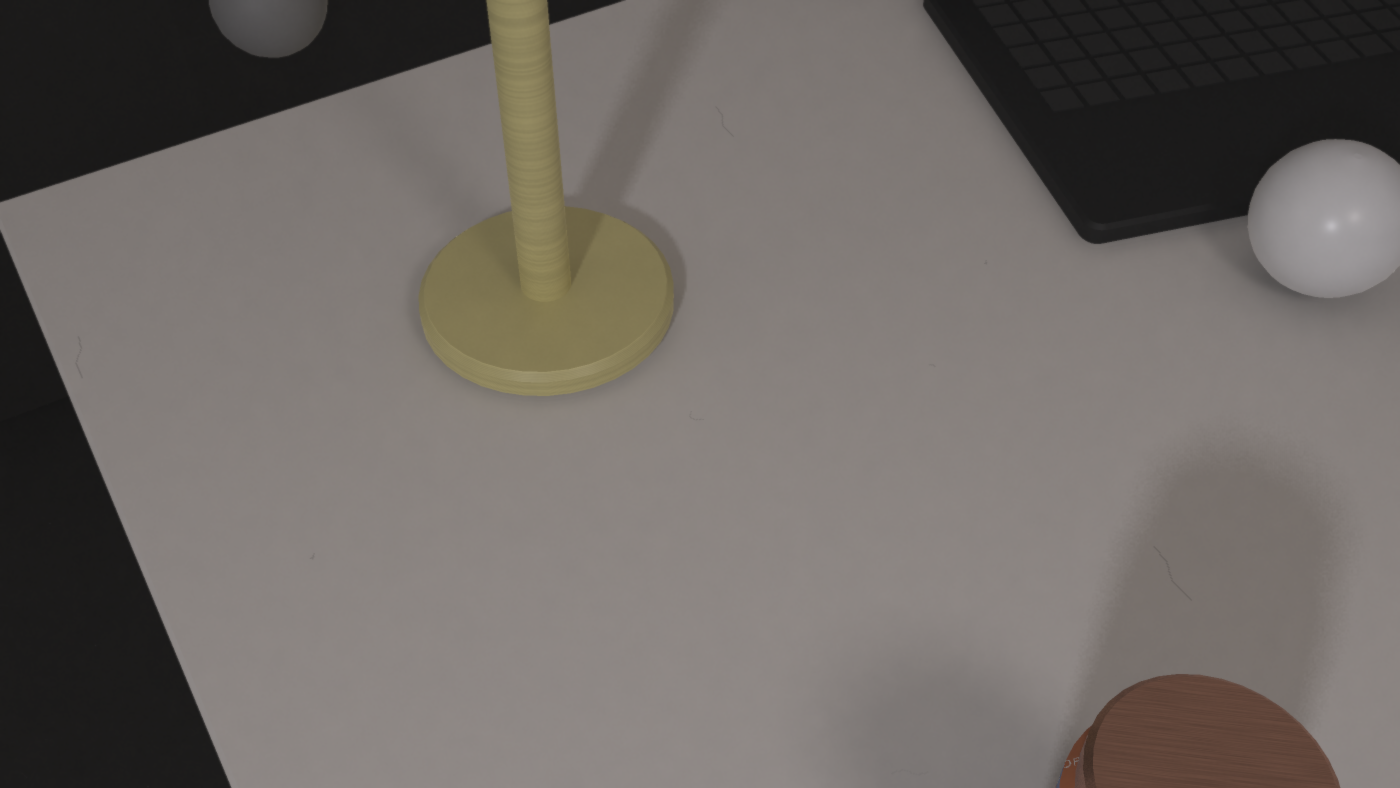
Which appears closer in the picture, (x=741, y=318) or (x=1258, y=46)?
(x=741, y=318)

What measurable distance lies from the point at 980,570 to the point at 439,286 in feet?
0.833

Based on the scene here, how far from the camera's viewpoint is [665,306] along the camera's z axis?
0.613 m

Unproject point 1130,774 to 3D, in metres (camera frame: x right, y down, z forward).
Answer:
(0.106, 0.094, 0.361)

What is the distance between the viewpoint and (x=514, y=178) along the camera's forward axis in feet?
1.863

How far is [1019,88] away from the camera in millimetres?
719

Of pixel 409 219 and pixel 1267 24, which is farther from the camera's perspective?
pixel 1267 24

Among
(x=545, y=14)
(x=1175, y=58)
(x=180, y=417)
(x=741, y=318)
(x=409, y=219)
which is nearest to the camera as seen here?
(x=545, y=14)

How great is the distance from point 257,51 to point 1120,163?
15.16 inches

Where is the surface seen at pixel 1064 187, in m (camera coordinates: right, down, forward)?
(0.167, -0.094, 0.668)

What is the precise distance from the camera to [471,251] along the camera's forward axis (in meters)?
0.634

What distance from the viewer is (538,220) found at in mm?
580

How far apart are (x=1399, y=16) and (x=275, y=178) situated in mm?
577

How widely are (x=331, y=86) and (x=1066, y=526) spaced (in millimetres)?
1578

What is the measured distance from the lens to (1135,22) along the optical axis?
0.756 metres

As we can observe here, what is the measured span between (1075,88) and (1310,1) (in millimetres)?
156

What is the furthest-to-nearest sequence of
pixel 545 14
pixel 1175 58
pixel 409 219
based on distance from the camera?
pixel 1175 58
pixel 409 219
pixel 545 14

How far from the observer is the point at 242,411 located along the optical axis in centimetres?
59.0

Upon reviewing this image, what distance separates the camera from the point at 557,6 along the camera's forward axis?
2056 millimetres

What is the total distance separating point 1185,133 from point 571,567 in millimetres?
370

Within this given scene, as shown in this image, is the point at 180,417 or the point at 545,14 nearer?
the point at 545,14

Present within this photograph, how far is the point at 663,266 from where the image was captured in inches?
24.73

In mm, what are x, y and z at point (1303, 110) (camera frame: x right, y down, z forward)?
(292, -137, 707)
